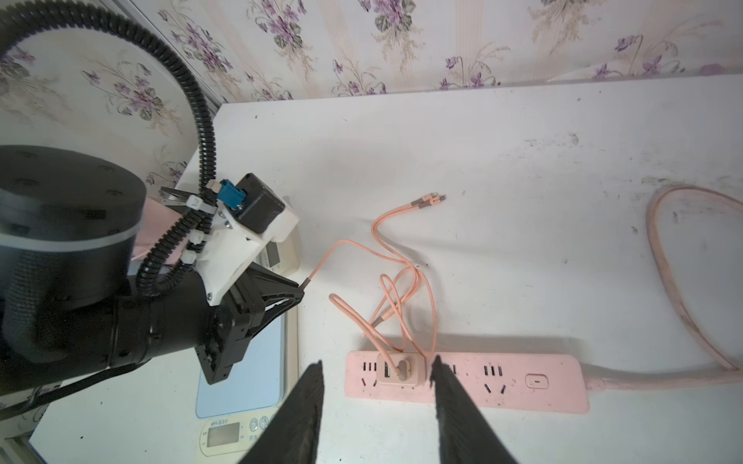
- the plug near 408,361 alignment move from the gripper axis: right 1.4 inches, down 6.0 inches
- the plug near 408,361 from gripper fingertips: 8.0 inches
